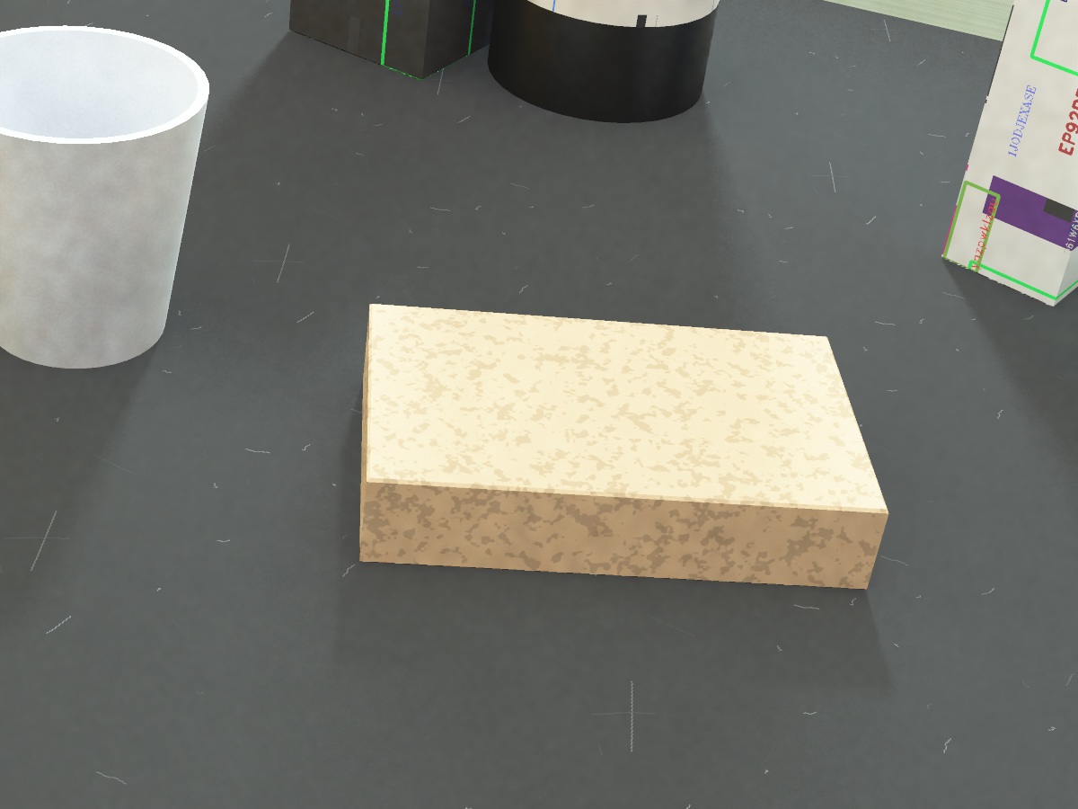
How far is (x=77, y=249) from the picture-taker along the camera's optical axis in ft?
1.709

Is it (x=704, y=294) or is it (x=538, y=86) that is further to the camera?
(x=538, y=86)

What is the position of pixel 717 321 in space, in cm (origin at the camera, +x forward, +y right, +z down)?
(61.8, 5.8, -2.7)

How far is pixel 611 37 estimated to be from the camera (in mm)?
710

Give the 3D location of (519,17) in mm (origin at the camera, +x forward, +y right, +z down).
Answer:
(723, -7, -148)

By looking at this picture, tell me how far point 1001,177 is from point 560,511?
243mm

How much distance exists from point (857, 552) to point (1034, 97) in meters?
0.204

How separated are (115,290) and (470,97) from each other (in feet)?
0.772

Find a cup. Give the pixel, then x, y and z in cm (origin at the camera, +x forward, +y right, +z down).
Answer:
(92,193), at (50.9, -12.1, -5.7)

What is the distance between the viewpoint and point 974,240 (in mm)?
662

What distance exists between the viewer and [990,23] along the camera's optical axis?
115.7 cm

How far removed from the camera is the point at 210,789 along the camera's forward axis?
0.423 metres

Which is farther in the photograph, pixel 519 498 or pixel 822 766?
pixel 519 498

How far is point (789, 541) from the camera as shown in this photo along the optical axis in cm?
49.9

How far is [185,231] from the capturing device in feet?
2.042

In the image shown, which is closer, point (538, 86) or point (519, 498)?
point (519, 498)

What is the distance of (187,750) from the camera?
0.432 m

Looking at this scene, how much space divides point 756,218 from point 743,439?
0.603 ft
